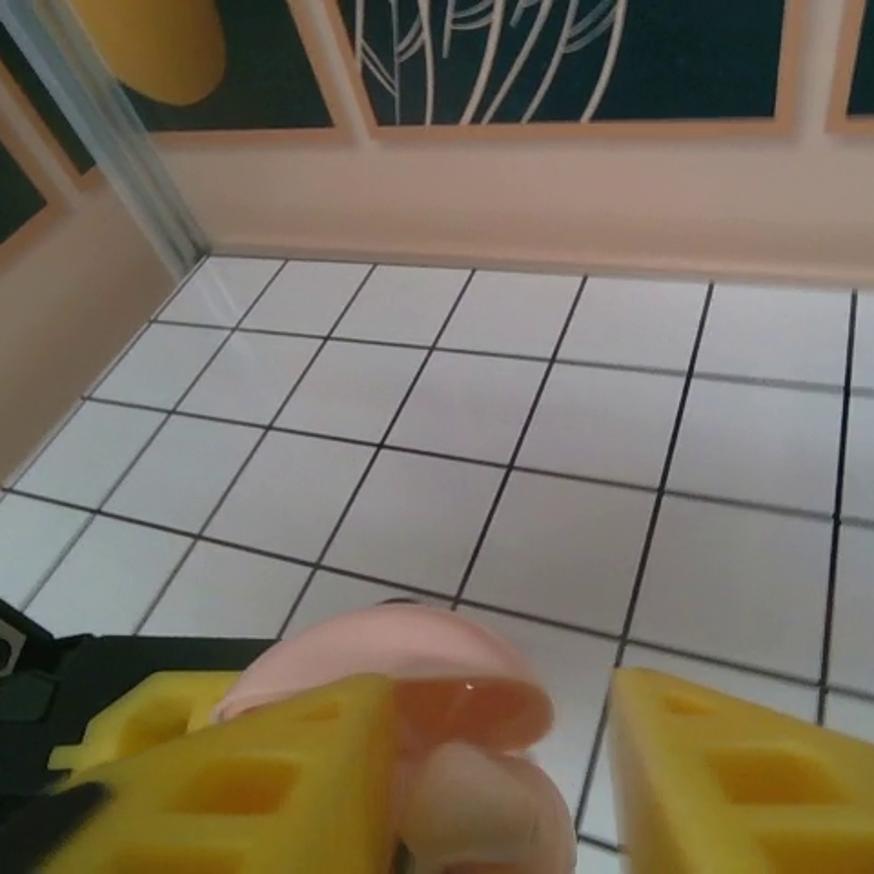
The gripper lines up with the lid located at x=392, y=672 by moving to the left.
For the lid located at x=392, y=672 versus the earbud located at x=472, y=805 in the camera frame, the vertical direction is up.
